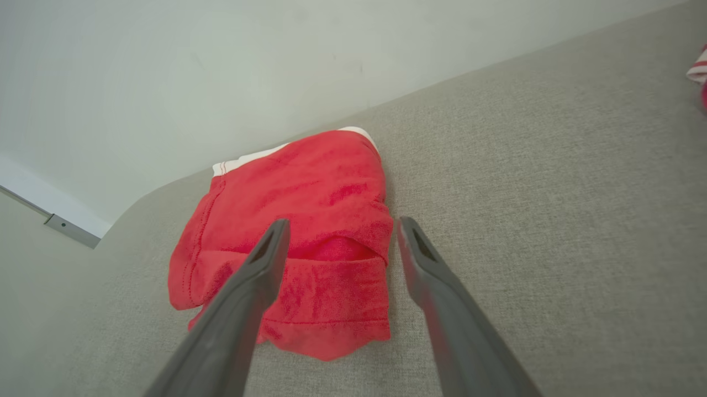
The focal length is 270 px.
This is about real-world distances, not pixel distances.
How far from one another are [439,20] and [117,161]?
0.848 meters

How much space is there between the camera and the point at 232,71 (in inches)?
18.98

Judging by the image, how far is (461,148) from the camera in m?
0.220

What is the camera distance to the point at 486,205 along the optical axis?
17.6 centimetres

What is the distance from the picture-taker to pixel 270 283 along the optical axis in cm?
8.5

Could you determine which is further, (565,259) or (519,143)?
(519,143)

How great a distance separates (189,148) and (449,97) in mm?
610

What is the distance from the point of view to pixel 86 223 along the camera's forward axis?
1002 mm

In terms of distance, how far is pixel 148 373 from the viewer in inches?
9.05

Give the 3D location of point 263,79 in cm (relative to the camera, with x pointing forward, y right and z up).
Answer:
(48.5, -16.7, 25.3)

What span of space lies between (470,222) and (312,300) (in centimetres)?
11.0

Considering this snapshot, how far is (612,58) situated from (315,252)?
0.949 ft

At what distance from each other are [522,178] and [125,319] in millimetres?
421

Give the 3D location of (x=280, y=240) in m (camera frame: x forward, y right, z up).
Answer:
(0.096, -0.027, -0.008)

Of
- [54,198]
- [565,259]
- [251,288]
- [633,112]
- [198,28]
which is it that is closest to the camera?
[251,288]

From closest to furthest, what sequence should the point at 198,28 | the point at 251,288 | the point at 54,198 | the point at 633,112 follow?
the point at 251,288, the point at 633,112, the point at 198,28, the point at 54,198

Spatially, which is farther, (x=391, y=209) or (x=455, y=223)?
(x=391, y=209)

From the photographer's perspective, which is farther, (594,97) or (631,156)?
(594,97)

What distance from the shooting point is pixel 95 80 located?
0.534m

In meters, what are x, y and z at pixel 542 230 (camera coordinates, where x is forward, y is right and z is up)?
(0.151, 0.106, -0.007)

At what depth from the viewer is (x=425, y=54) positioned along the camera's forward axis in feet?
1.363

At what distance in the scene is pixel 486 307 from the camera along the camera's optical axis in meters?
0.140

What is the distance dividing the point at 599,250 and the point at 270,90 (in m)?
0.526
